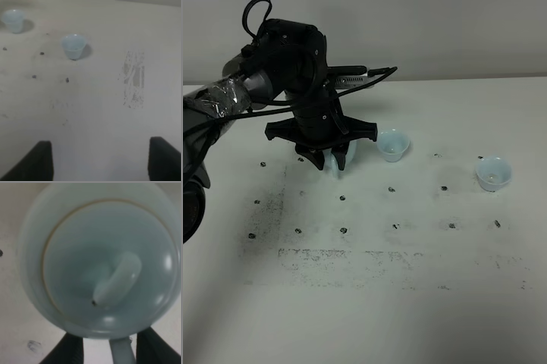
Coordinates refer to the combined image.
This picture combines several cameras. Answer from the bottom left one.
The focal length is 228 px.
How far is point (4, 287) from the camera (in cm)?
15.0
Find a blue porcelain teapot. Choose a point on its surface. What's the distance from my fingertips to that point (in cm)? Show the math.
Where the fingertips would meet: pixel (114, 330), depth ≈ 12.4 cm
Blue porcelain teapot: pixel (106, 258), depth ≈ 7.4 cm
Ahead = object depth - fingertip depth = 7.4 - 12.4 = -5.0 cm
Right of the fingertips ≈ -0.4 cm
Down from the fingertips ≈ -3.6 cm
Total distance = sqrt(ahead^2 + right^2 + down^2) = sqrt((-5.0)^2 + (-0.4)^2 + (-3.6)^2) = 6.2 cm
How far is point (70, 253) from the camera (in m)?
0.073
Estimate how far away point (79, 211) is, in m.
0.073
